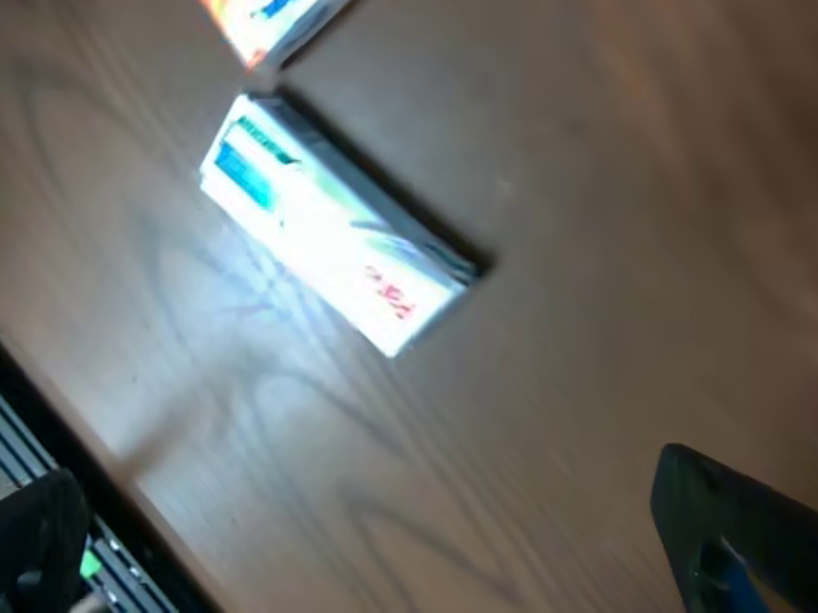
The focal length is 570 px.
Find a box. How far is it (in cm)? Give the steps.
Position in the image: (386, 273)
Endpoints: (222, 126), (437, 316)
Apparent size = sqrt((437 - 222)^2 + (316 - 126)^2) = 287 px
Physical size ≈ 12.7 cm
Depth = focal length * physical size / apparent size = 570 * 12.7 / 287 = 25.2 cm
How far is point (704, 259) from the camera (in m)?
0.22
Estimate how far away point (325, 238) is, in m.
0.25
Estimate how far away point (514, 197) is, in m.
0.24
